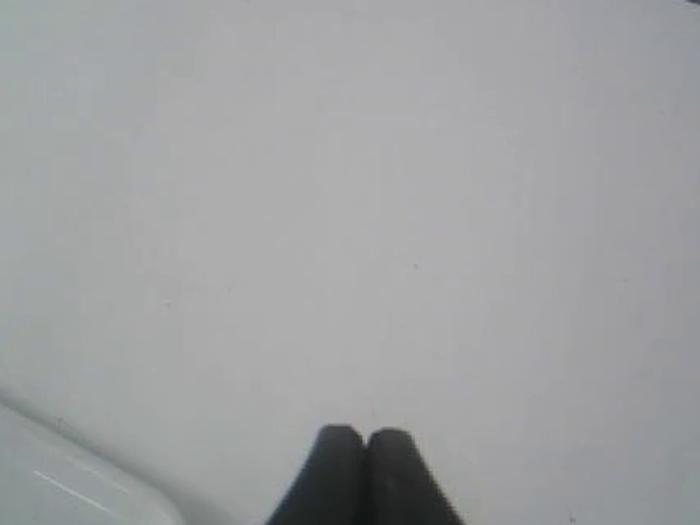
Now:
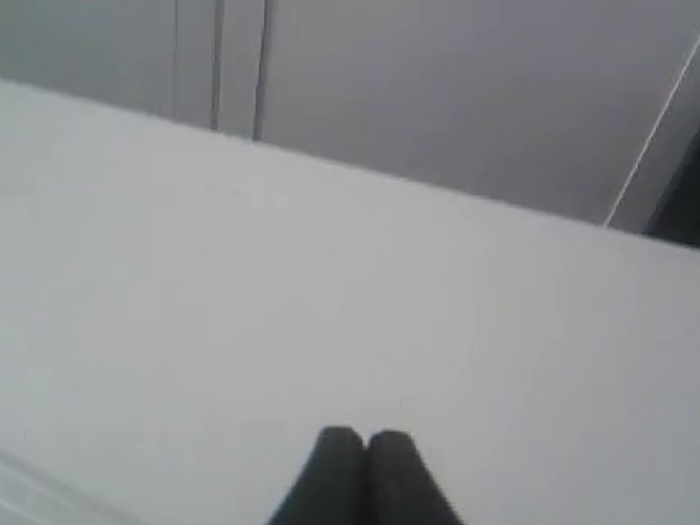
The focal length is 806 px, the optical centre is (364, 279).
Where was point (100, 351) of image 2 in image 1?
[25, 189]
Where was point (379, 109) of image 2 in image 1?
out of view
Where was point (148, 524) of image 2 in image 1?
[90, 432]
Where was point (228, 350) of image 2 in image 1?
[193, 189]
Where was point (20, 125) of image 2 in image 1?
out of view
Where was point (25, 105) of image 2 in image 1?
out of view
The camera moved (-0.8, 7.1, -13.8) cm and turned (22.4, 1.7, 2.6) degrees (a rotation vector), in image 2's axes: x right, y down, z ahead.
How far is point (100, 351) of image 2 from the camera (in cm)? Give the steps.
In image 1: (25, 189)
Lens distortion: small
Without the rotation = (25, 189) rotated by (-22.4, -1.7, -2.6) degrees = (-14, 529)
Disparity in y = 529 - 351 = 178 px
Pixels from centre = 529 - 279 = 250 px
Depth = (focal length * move down - pixels from centre * move ahead) / disparity = (806 * 7.1 - 250 * (-13.8)) / 178 = (5722.6 - (-3450)) / 178 = 9172.6 / 178 = 51.5 cm
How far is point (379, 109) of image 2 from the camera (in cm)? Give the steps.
In image 1: out of view, so can't triangulate
Depth by eye: about 100.5 cm
